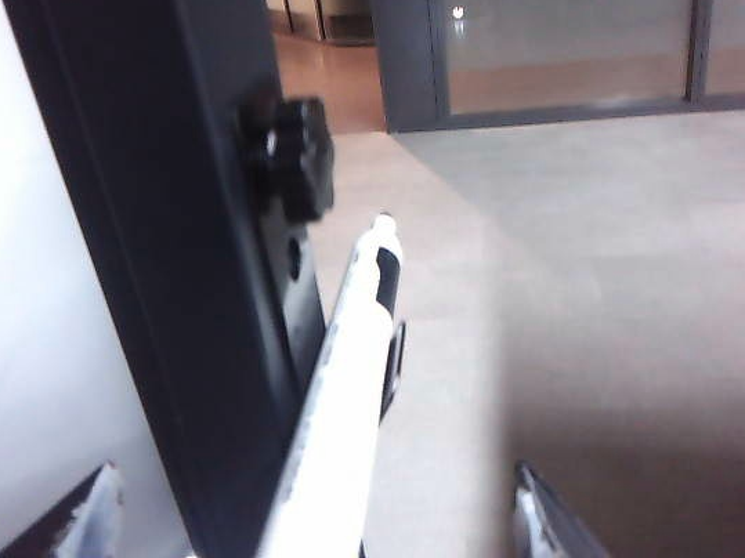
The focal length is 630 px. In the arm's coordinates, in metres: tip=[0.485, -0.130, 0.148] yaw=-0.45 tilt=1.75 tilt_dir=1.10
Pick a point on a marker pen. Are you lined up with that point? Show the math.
Marker pen: at (349, 379)
Spot straight below the gripper: (327, 517)
Gap right in the image ≈ 0.002 m
Gap up in the image ≈ 0.031 m
Image right, in the arm's axes = (cos(yaw), sin(yaw)) = (cos(-0.45), sin(-0.45)) = (0.900, -0.435)
Image up, in the arm's axes = (-sin(yaw), cos(yaw)) = (0.435, 0.900)
Move = gap right * image right + gap up * image up = 0.002 * (0.900, -0.435) + 0.031 * (0.435, 0.900) = (0.015, 0.027) m
Target = tip + move = (0.485, -0.130) + (0.015, 0.027) = (0.500, -0.103) m
Distance to move = sqrt(0.015^2 + 0.027^2) = 0.031 m
Lined up (within 0.02 m)? 0.031 >= 0.02, so no
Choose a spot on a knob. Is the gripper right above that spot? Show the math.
Knob: at (289, 159)
Spot straight below the gripper: (327, 517)
Gap right in the image ≈ -0.001 m
Gap up in the image ≈ 0.028 m
Image right, in the arm's axes = (cos(yaw), sin(yaw)) = (cos(-0.45), sin(-0.45)) = (0.900, -0.435)
Image up, in the arm's axes = (-sin(yaw), cos(yaw)) = (0.435, 0.900)
Move = gap right * image right + gap up * image up = -0.001 * (0.900, -0.435) + 0.028 * (0.435, 0.900) = (0.011, 0.026) m
Target = tip + move = (0.485, -0.130) + (0.011, 0.026) = (0.496, -0.104) m
Distance to move = sqrt(0.011^2 + 0.026^2) = 0.028 m
Lined up (within 0.02 m)? 0.028 >= 0.02, so no
